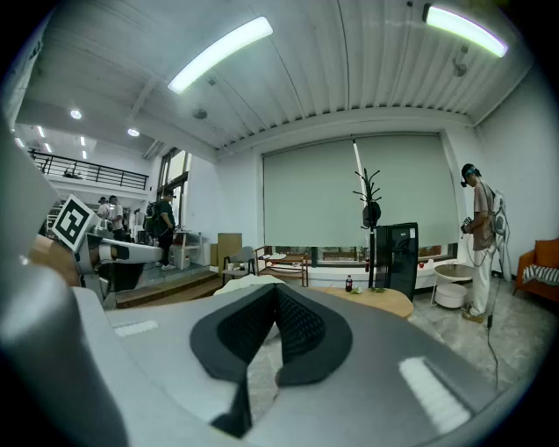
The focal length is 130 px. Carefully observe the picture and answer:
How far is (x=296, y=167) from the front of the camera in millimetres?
2178

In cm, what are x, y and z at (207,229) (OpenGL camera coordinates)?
(-161.8, -14.6, -276.1)

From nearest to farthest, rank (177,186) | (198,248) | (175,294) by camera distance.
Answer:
1. (175,294)
2. (198,248)
3. (177,186)

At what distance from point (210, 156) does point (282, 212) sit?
198.1cm

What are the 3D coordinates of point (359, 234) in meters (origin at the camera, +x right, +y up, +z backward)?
(1.180, -0.162, -1.793)

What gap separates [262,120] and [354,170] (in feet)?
5.556

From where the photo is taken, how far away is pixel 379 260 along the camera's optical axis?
1.355 meters

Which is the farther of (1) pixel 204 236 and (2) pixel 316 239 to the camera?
(1) pixel 204 236

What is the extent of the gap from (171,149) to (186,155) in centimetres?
192.6

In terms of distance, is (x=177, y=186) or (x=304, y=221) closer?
(x=304, y=221)

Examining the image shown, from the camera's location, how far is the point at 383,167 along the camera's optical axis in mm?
1611

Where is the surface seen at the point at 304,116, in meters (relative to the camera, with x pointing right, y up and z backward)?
(0.405, 1.729, -1.764)

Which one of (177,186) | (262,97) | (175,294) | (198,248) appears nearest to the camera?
(262,97)

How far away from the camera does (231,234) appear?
2455 mm

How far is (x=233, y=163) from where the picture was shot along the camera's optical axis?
8.161 ft

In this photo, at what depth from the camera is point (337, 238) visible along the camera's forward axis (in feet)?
6.297

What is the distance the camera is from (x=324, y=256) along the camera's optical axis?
2.133 m

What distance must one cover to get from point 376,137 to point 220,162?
3.059 m

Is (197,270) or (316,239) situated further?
(197,270)

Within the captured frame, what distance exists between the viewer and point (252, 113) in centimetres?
167.9

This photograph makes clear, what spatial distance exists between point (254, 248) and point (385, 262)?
6.244 ft

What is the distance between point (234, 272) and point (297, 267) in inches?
39.66

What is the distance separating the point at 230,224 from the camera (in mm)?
2492
